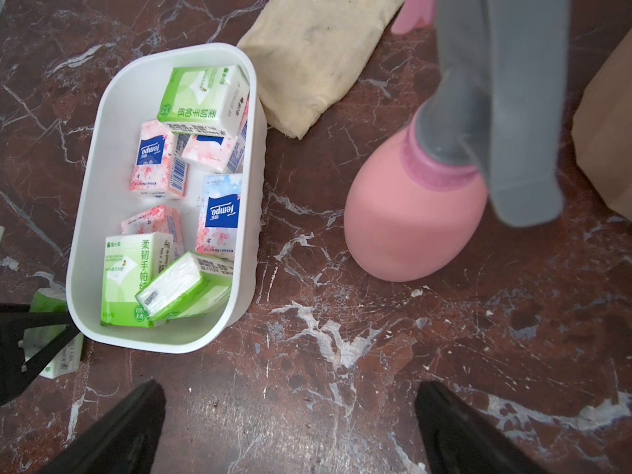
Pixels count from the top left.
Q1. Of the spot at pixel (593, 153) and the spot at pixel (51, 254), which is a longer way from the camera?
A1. spot at pixel (51, 254)

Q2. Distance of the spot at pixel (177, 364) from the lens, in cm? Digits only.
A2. 25.0

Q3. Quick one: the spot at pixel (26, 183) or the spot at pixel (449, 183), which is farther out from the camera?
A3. spot at pixel (26, 183)

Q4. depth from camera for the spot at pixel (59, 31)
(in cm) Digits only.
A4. 36.7

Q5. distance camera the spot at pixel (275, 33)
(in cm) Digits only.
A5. 29.3

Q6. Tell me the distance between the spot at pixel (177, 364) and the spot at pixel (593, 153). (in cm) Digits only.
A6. 37.7

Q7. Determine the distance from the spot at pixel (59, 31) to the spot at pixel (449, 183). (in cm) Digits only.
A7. 57.9

